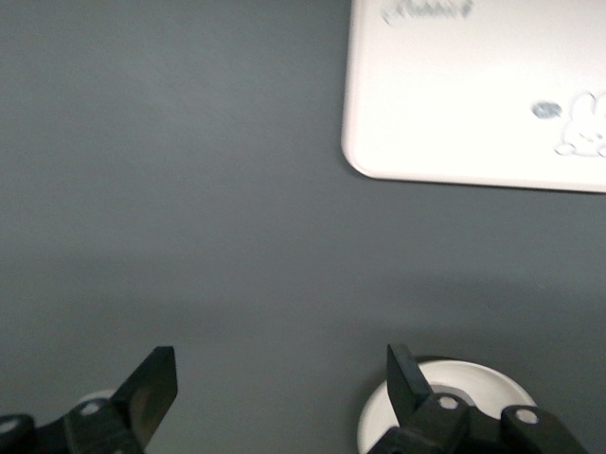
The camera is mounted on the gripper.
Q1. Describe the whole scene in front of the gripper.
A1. Two black gripper fingers reach in from the bottom edge over a plain grey surface. A pale pink, round-cornered flat object is partly in view at the top right, and a round white object sits partly behind the right finger.

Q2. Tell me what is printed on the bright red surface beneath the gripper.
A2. The surface is grey and plain, not red.

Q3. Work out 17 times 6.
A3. 102

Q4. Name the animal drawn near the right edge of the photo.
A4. A rabbit

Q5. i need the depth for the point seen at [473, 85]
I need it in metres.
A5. Roughly 0.377 m.

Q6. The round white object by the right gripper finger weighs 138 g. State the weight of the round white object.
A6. The round white object weighs 138 g.

